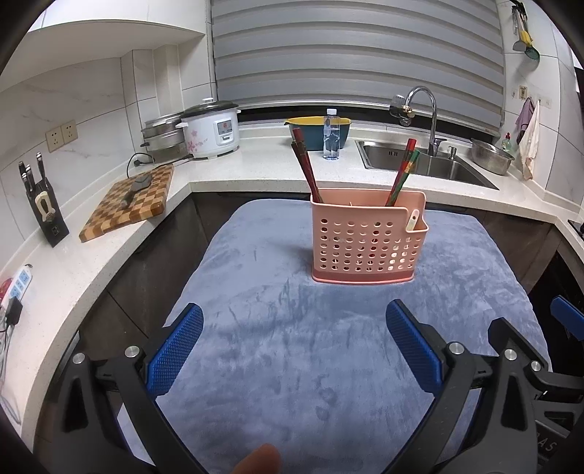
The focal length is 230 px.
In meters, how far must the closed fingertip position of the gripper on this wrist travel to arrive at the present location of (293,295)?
0.227

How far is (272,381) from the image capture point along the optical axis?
0.236m

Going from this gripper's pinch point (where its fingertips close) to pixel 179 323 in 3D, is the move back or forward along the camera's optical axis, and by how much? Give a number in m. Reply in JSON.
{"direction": "back", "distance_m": 0.043}

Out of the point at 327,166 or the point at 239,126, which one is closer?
the point at 327,166

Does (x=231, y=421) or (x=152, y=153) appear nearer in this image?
(x=231, y=421)

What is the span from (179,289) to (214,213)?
0.284 m

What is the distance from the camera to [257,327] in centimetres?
30.5

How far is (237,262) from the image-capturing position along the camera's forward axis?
0.426m

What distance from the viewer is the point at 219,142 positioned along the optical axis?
80.8 centimetres

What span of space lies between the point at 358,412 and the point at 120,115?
1.397m

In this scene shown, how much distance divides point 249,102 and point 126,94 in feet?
2.265

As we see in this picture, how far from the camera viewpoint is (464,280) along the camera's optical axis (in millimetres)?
325

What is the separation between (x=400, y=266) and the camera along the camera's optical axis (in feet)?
1.122

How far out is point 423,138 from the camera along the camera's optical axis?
0.933 meters

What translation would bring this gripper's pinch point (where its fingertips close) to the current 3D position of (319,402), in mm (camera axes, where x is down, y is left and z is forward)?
(161, -33, 81)

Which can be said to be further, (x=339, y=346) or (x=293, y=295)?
(x=293, y=295)

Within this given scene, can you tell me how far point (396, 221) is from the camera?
290 millimetres

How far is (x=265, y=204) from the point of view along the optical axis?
23.96 inches

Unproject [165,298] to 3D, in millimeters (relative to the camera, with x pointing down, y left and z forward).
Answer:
(187, 383, 580)

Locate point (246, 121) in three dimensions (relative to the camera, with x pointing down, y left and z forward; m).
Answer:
(-0.651, 0.257, 1.129)

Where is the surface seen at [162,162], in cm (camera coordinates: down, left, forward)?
(-35.4, 62.0, 90.5)

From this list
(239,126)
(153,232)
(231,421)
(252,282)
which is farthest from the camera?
(239,126)

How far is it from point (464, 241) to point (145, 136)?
1269mm

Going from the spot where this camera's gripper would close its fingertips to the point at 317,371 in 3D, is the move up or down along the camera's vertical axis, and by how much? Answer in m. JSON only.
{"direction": "down", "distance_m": 0.136}

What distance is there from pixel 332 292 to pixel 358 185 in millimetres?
347

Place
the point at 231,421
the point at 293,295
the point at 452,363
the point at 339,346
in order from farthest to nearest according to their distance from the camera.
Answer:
the point at 293,295 → the point at 339,346 → the point at 231,421 → the point at 452,363

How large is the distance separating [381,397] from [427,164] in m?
1.054
